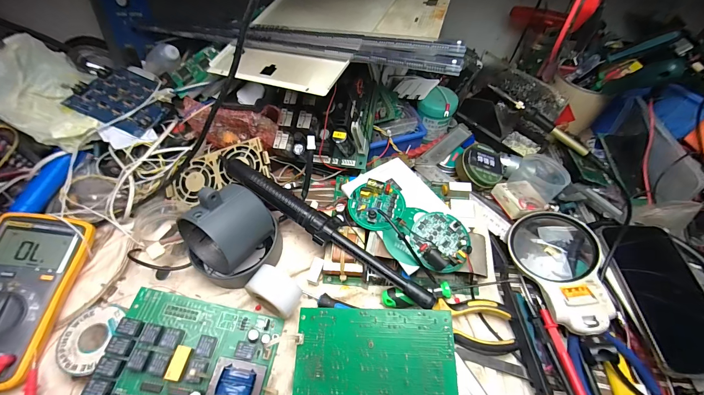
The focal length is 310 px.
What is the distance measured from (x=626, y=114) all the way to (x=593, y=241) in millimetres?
241

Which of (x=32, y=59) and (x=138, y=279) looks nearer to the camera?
(x=138, y=279)

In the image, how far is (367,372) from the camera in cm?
30.6

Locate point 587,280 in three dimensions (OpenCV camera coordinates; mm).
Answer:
(266, 94, 349)

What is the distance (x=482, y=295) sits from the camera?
37.3 cm

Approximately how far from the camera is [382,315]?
32.3 centimetres

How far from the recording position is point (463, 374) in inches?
11.70

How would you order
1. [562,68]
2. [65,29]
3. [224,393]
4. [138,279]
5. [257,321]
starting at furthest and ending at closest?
[65,29]
[562,68]
[138,279]
[257,321]
[224,393]

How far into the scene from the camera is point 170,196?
0.43 meters

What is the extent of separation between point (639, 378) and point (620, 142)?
1.055ft

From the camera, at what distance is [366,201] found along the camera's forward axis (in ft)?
1.30

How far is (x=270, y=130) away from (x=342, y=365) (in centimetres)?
29.8

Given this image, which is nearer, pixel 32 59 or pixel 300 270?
pixel 300 270

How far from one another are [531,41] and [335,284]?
521 millimetres

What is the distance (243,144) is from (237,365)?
27.4 cm

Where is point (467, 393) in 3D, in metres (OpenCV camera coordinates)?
(0.108, 0.183, 0.288)

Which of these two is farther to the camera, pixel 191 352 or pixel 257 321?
pixel 257 321

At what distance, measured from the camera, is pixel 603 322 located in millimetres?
320

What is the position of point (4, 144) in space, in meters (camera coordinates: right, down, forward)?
(-0.503, -0.076, 0.447)

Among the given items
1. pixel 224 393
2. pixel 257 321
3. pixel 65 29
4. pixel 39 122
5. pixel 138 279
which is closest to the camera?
pixel 224 393

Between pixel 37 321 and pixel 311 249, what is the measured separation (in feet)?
0.98

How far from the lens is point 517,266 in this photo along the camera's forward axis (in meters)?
0.40

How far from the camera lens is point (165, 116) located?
0.47 m
